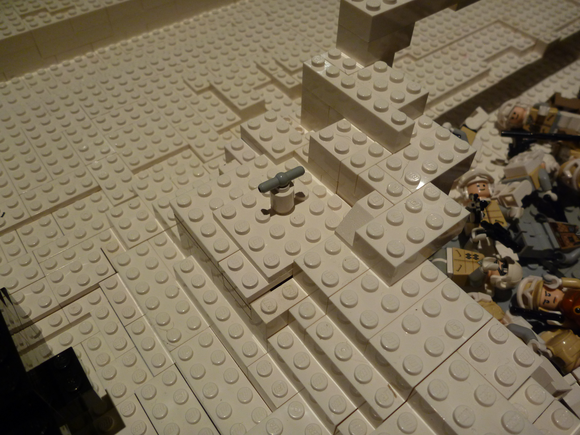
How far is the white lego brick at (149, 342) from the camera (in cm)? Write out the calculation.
Edges: (134, 320), (164, 369)
Real size ~ 2.1 cm
Apparent size = sqrt((164 - 134)**2 + (369 - 320)**2) = 57 px
Focal length ~ 470 px
Depth = focal length * real size / apparent size = 470 * 2.1 / 57 = 17.3 cm
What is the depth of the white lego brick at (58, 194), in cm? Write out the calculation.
Edges: (25, 205), (92, 175)
Real size ~ 3.5 cm
Apparent size = sqrt((92 - 25)**2 + (205 - 175)**2) = 73 px
Depth = focal length * real size / apparent size = 470 * 3.5 / 73 = 22.5 cm
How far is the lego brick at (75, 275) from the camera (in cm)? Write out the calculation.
Edges: (53, 292), (108, 261)
Real size ~ 2.6 cm
Apparent size = sqrt((108 - 53)**2 + (292 - 261)**2) = 63 px
Depth = focal length * real size / apparent size = 470 * 2.6 / 63 = 19.4 cm
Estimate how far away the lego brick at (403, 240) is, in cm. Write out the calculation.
Edges: (365, 263), (450, 198)
Real size ~ 3.2 cm
Apparent size = sqrt((450 - 365)**2 + (263 - 198)**2) = 107 px
Depth = focal length * real size / apparent size = 470 * 3.2 / 107 = 14.1 cm
